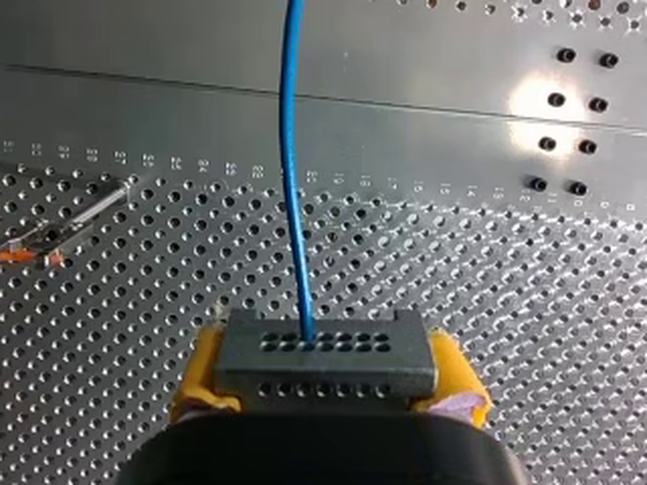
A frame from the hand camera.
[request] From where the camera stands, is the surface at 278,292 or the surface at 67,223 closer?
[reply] the surface at 67,223
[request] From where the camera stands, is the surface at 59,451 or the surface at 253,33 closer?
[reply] the surface at 253,33
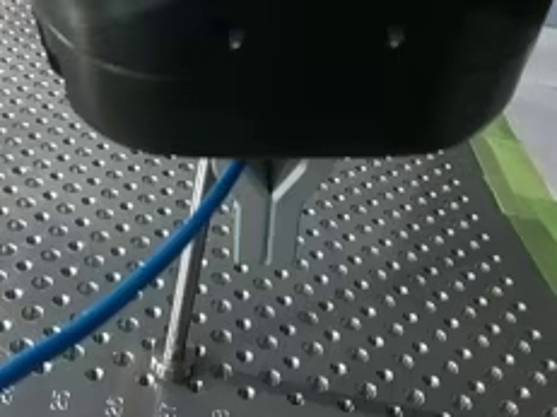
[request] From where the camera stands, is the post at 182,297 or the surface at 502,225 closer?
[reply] the post at 182,297
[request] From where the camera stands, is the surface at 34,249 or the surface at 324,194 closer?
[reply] the surface at 34,249
